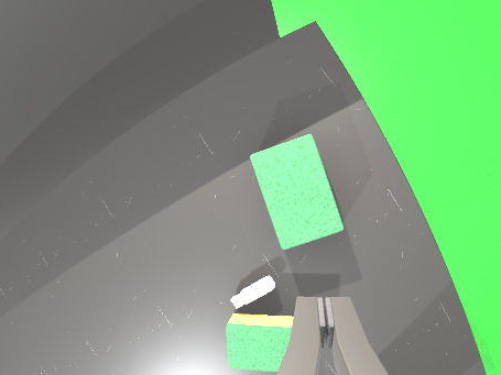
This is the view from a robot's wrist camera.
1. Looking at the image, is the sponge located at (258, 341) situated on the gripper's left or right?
That's left.
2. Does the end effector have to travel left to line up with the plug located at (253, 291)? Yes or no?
yes
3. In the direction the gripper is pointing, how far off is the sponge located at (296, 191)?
The sponge located at (296, 191) is 0.229 m ahead.
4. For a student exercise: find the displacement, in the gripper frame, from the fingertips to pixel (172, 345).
Looks like 0.176 m to the left, 0.228 m down and 0.222 m forward.
